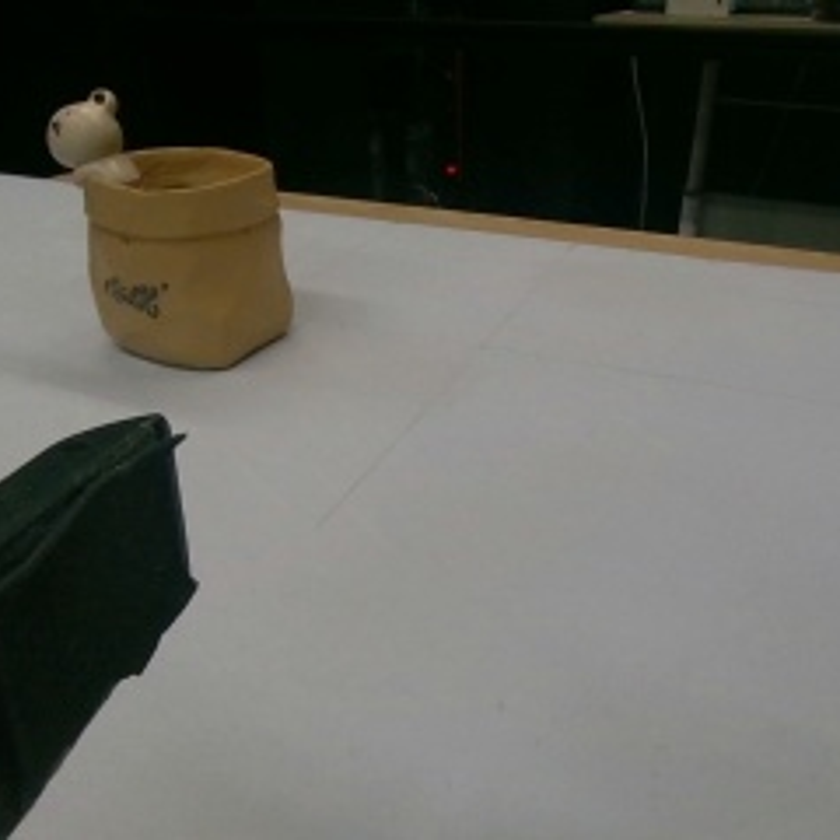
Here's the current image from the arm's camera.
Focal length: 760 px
Question: Find a tan pouch and give the pixel. Format: JSON
Answer: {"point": [187, 257]}

